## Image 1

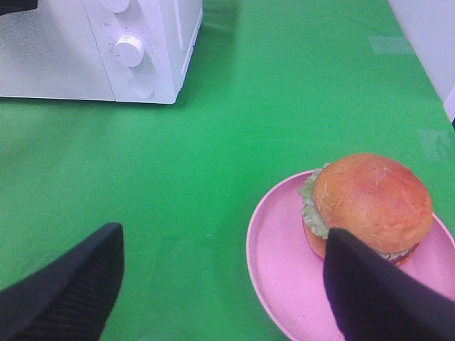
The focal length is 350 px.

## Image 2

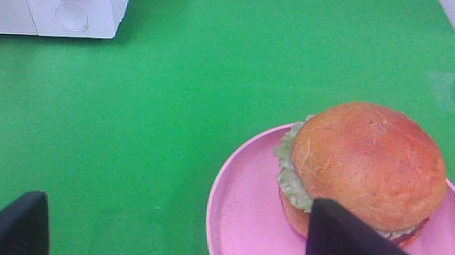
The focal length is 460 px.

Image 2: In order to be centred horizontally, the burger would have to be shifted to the left.
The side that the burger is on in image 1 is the right.
